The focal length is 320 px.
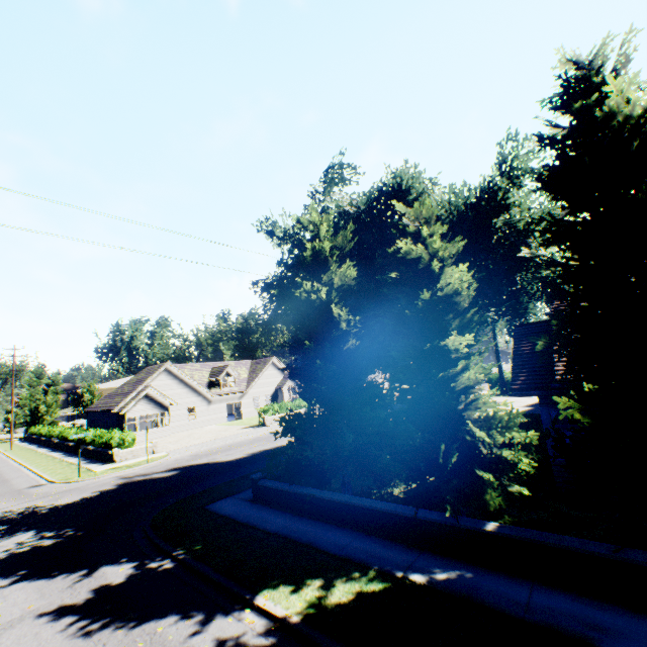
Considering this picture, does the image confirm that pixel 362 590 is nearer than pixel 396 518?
Yes

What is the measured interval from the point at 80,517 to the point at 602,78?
68.0ft

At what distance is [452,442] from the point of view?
28.9 feet

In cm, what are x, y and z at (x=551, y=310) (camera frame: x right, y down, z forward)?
(821, -46, 1166)

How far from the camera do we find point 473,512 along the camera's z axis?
9.34 m

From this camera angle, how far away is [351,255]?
14.7 metres

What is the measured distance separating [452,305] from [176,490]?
1424cm

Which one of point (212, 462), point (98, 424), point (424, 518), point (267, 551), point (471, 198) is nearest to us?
point (424, 518)

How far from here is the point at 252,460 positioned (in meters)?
18.7

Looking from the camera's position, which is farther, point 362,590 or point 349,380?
point 349,380

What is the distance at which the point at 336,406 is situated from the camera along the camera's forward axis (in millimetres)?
11414

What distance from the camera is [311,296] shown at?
456 inches

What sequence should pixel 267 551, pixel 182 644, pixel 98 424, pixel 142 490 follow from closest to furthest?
1. pixel 182 644
2. pixel 267 551
3. pixel 142 490
4. pixel 98 424

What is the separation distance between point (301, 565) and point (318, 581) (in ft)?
2.61

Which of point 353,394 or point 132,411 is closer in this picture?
point 353,394

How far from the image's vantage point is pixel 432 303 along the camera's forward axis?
8664 millimetres

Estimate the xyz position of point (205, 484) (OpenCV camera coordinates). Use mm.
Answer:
(-5501, 7531, 15109)

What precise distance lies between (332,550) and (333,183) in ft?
46.2

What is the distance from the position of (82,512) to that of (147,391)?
20428 mm

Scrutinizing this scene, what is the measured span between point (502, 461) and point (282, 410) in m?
28.9

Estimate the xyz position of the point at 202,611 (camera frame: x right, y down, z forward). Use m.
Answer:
(-2.45, 5.83, 6.56)

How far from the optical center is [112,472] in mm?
19375

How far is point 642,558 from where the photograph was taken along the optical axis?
5.36 meters
